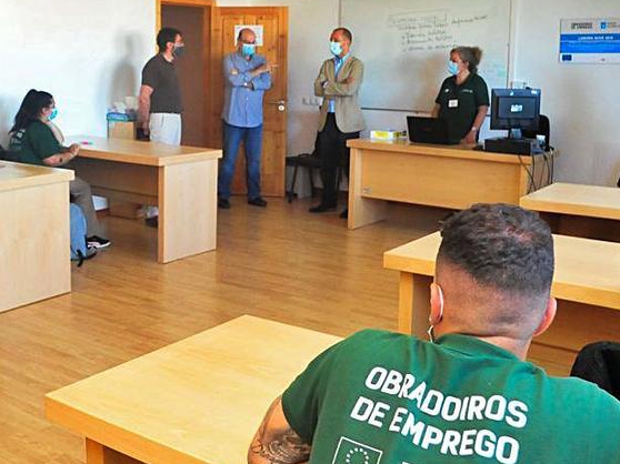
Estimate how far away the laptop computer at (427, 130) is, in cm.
663.3
